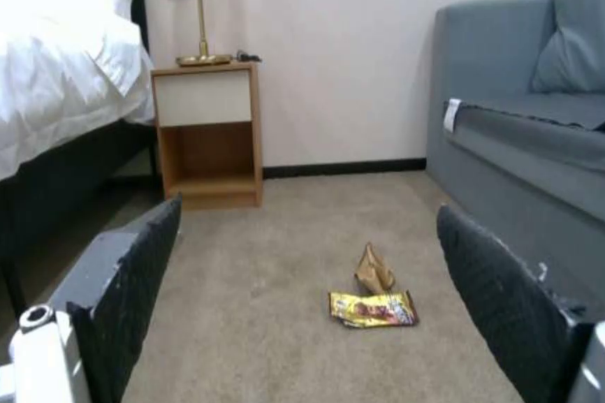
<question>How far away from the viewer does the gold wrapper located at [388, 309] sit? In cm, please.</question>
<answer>84.1 cm</answer>
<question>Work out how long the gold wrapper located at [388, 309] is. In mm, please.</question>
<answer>205 mm</answer>
